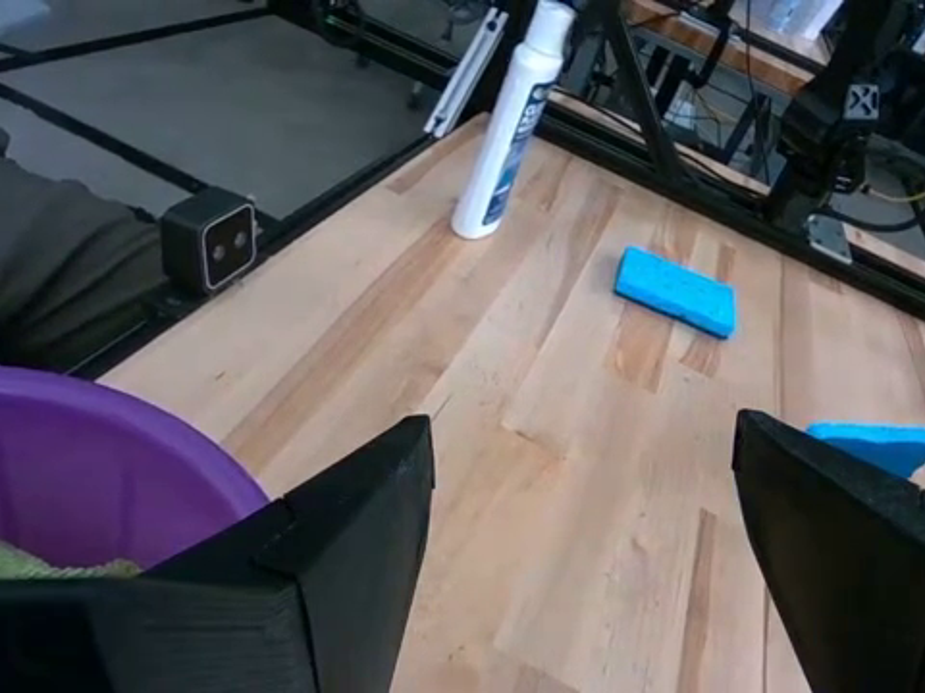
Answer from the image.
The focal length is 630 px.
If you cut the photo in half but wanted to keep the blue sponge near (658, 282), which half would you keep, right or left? right
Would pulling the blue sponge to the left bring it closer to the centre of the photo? yes
